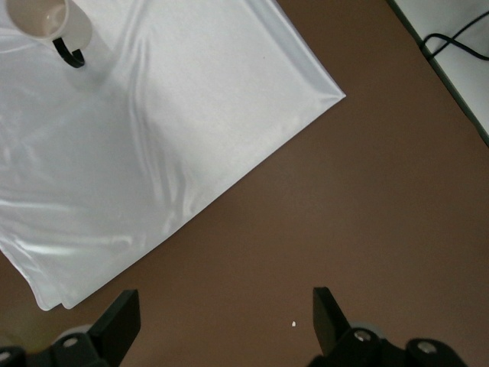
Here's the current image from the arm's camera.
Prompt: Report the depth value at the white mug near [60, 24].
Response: 52.4 centimetres

